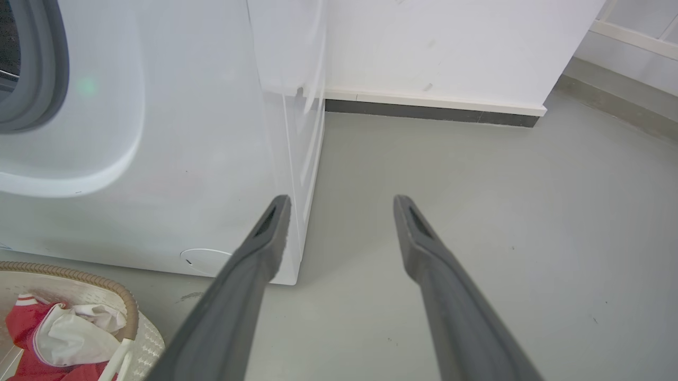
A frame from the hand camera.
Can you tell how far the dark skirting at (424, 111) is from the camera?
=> around 0.836 m
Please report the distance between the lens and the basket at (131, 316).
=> around 0.284 m
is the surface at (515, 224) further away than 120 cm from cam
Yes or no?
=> no
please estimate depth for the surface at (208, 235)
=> around 0.333 m
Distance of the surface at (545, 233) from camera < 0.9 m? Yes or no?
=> yes
